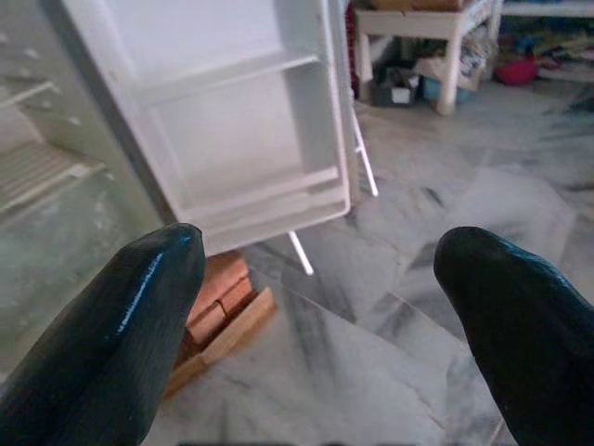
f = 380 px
Q: Which is at less depth: pixel (x=306, y=246) or pixel (x=279, y=320)? Use a full sentence.
A: Looking at pixel (x=306, y=246) and pixel (x=279, y=320), the camera sits closer to pixel (x=279, y=320).
Q: Say how far pixel (x=281, y=343) is from pixel (x=279, y=320). Use a full sentence.
A: The vector from pixel (x=281, y=343) to pixel (x=279, y=320) has a length of 66 millimetres.
Q: Which of pixel (x=454, y=381) and pixel (x=123, y=271) is at the greater distance from the camera? Use a full sentence.
A: Given pixel (x=454, y=381) and pixel (x=123, y=271), the farther one from the lens is pixel (x=454, y=381).
Q: Range to pixel (x=312, y=379)? Use a full sentence.
A: The camera sees pixel (x=312, y=379) at a depth of 854 millimetres.
Q: Pixel (x=380, y=347) to pixel (x=306, y=246), how far? Use a full sentence.
A: As the crow flies, pixel (x=380, y=347) to pixel (x=306, y=246) is 392 millimetres.
Q: camera to pixel (x=281, y=343) distance pls
Use a full sentence.
A: The camera is separated from pixel (x=281, y=343) by 929 millimetres.
Q: Please tell me the depth of pixel (x=380, y=347) as seen from the camera. Use a full sentence.
A: Pixel (x=380, y=347) appears at a camera distance of 885 millimetres.
